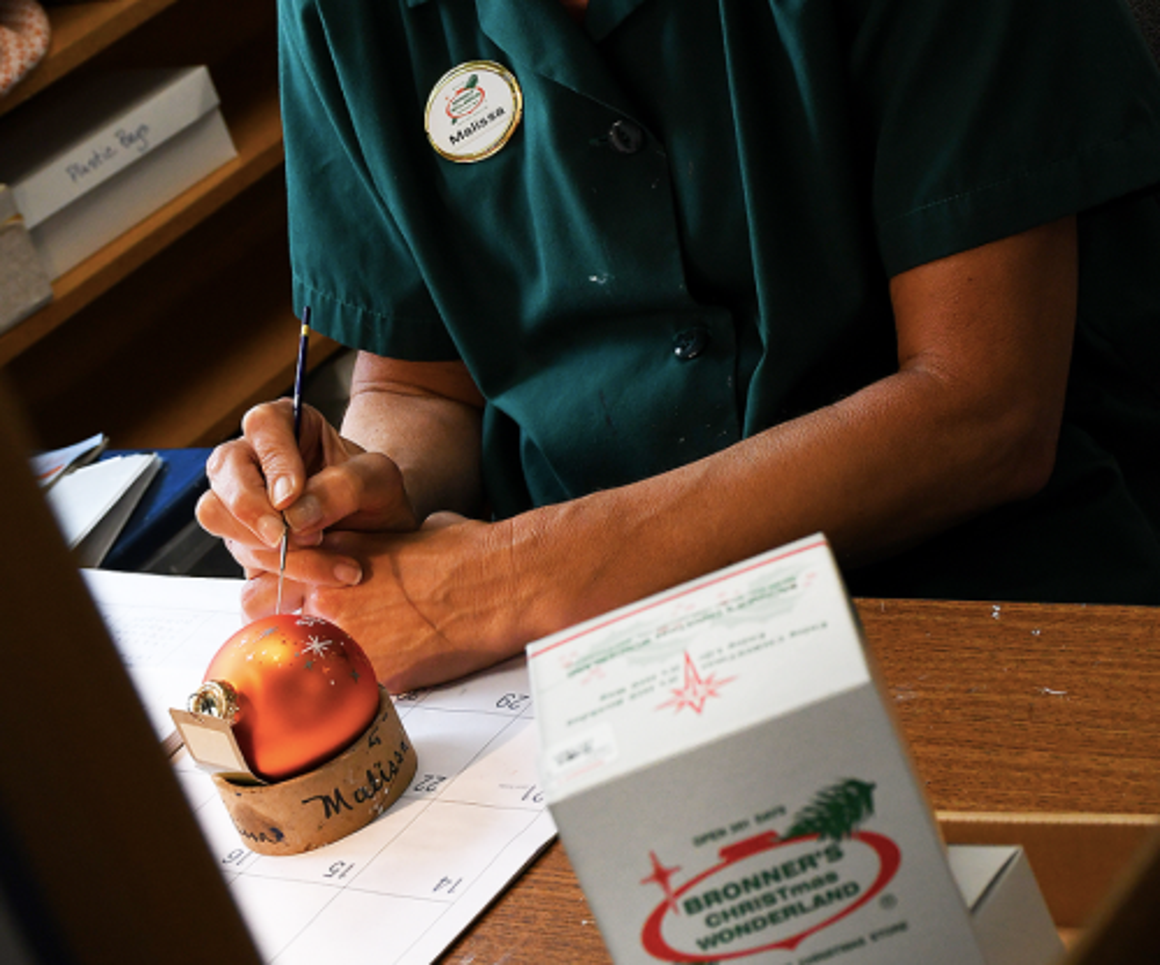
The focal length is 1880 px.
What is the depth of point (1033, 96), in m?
0.931
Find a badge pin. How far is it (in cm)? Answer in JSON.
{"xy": [474, 110], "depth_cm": 105.6}
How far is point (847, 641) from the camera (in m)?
0.611
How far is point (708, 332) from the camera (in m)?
1.029
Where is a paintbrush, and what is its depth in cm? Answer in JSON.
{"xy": [298, 437], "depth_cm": 102.4}
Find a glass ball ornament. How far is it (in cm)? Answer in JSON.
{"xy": [291, 692], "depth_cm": 83.6}
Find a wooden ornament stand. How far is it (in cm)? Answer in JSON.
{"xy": [325, 792], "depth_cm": 83.7}
